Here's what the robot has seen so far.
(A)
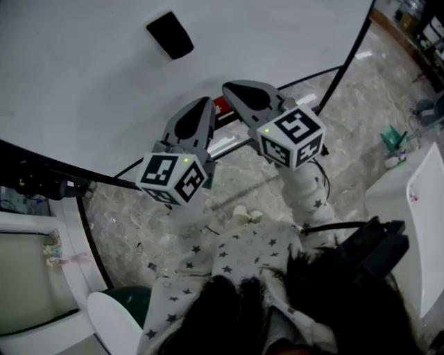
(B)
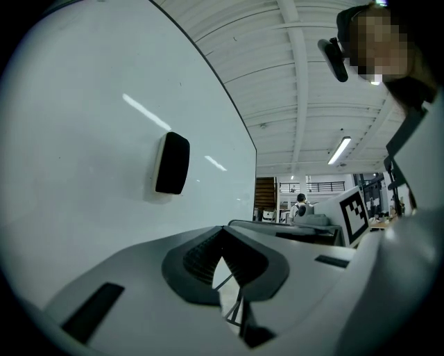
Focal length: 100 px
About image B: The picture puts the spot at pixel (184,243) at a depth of 6.8 cm.
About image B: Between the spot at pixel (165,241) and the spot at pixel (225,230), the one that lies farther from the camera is the spot at pixel (225,230).
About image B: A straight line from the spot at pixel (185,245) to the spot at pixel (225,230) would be 4.2 cm long.
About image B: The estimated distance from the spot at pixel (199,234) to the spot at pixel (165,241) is 2.9 cm.
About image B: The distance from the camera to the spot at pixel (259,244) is 6.8 cm.
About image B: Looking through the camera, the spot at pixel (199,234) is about 8.5 cm away.
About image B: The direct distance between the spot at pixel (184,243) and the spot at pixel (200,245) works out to 1.2 cm.
